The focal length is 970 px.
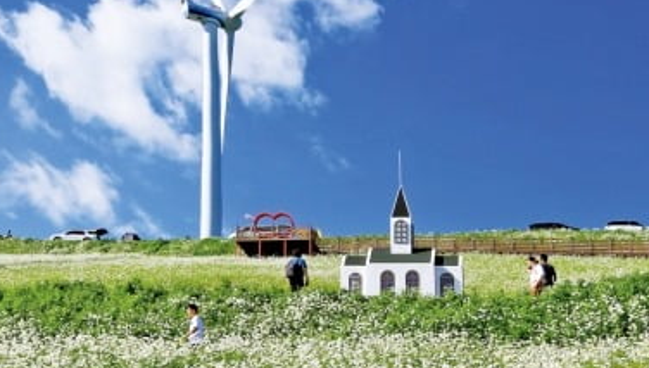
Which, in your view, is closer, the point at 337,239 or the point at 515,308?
the point at 515,308

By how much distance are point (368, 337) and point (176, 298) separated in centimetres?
1165

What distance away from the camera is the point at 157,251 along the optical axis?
256 ft

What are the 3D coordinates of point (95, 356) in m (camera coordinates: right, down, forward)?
(-6.16, 4.67, 26.86)

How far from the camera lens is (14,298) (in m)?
38.7

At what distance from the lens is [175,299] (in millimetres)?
35498

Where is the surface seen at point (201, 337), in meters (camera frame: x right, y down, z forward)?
(-3.43, 4.29, 27.47)

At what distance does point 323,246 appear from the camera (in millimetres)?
73959

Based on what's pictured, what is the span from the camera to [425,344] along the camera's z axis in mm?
23445

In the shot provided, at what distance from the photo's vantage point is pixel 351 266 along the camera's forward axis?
4212 centimetres

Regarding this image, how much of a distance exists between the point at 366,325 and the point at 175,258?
41.7 meters

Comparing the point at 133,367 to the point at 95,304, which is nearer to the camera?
the point at 133,367

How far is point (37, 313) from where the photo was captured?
36349mm

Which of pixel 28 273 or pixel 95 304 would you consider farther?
pixel 28 273

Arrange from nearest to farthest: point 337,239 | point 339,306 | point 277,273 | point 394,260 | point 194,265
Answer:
point 339,306 < point 394,260 < point 277,273 < point 194,265 < point 337,239

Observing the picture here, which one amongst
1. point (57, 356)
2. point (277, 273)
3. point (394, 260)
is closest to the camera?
point (57, 356)

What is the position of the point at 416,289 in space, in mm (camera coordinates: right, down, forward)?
(3803, 4336, 39858)

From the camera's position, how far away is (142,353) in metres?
26.3

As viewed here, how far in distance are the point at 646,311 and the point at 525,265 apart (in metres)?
27.9

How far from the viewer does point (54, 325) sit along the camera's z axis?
3419 cm

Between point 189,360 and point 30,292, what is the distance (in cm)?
1693

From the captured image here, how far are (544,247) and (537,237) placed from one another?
22.2 feet

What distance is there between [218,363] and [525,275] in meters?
27.3
